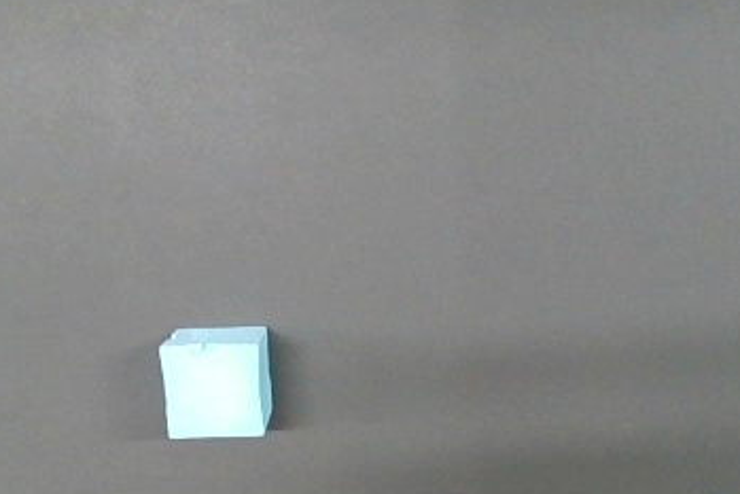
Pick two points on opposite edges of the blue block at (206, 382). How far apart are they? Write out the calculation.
True size ~ 6.5 cm
Edges: (163, 385), (269, 380)
Size in pixels = sqrt((269 - 163)**2 + (385 - 380)**2) = 106 px
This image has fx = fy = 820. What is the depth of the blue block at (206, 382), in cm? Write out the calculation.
Depth = focal length * true size / size in pixels = 820 * 6.5 / 106 = 50.3 cm
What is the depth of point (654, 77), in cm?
51.4
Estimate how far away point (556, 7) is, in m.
0.506
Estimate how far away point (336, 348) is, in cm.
56.1
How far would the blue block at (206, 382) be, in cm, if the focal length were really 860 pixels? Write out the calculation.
Depth = focal length * true size / size in pixels = 860 * 6.5 / 106 = 52.7 cm
